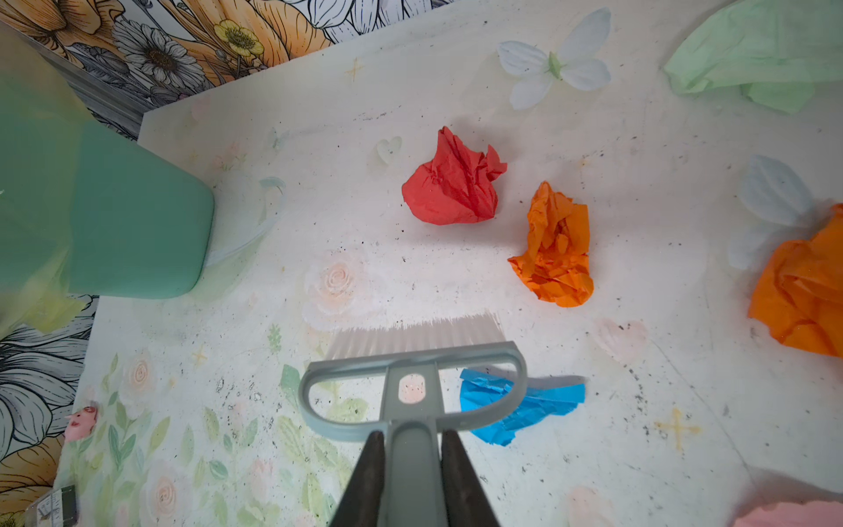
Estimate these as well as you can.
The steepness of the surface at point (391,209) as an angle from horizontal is 0 degrees.
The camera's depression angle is 65 degrees.
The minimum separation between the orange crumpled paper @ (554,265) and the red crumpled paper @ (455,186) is 1.3 inches.
